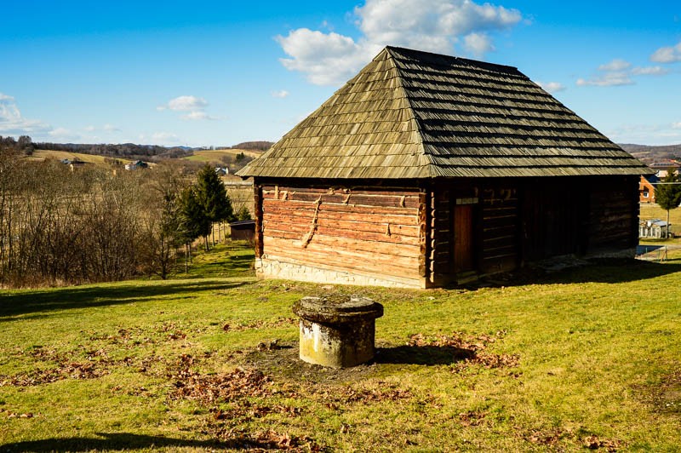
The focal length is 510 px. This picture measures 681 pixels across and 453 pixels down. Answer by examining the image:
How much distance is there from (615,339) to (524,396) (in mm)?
2979

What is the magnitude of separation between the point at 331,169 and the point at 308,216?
84.9 inches

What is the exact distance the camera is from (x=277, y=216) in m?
17.3

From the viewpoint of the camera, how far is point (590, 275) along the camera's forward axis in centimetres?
1495

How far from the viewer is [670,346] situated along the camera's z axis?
7824 mm

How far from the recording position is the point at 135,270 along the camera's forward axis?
36.6 m

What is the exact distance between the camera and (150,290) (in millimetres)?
19109

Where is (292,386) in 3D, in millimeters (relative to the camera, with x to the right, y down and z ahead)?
(-678, 2250, 7160)

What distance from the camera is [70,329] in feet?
39.6

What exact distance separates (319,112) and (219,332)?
904 centimetres

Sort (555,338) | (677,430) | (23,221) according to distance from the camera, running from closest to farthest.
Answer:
1. (677,430)
2. (555,338)
3. (23,221)

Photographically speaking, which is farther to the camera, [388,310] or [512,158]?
[512,158]

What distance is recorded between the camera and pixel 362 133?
14859 mm

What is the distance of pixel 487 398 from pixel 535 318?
422cm

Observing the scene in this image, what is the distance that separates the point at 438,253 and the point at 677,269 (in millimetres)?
8795

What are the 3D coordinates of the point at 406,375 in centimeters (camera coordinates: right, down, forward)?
(97, 219, 745)

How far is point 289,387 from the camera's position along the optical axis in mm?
7133

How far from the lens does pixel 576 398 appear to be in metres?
6.36

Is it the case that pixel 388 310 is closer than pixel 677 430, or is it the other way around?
pixel 677 430

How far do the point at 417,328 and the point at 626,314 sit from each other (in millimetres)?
4163

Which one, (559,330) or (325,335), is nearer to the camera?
(325,335)

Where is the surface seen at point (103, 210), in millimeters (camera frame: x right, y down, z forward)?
(-16892, -1122, 36188)

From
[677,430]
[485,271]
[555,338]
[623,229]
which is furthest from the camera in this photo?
[623,229]
